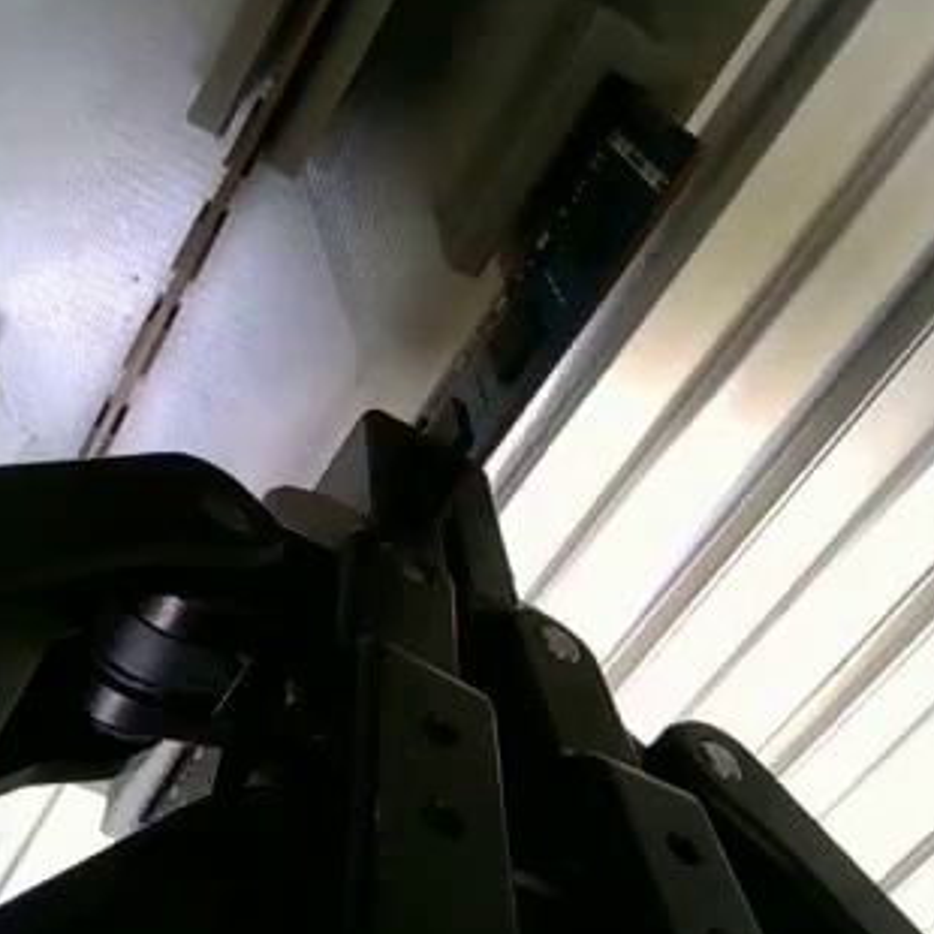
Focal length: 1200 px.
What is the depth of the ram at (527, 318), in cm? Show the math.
True size: about 4.3 cm
Edge pixels: (458, 432), (651, 116)
Size in pixels = sqrt((651 - 458)^2 + (432 - 116)^2) = 370 px
Distance = focal length * true size / size in pixels = 1200 * 4.3 / 370 = 13.9 cm
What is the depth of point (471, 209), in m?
0.161
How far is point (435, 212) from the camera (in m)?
0.170
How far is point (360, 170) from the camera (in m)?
0.167
